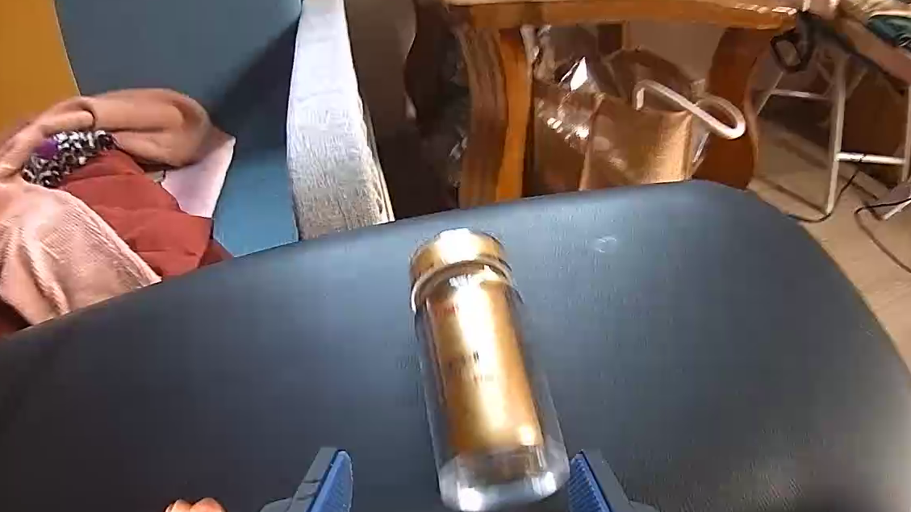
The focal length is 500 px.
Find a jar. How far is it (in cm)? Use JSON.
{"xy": [493, 422], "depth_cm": 16.4}
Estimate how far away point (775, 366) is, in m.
0.212
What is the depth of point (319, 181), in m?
0.350
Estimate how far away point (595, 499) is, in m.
0.098
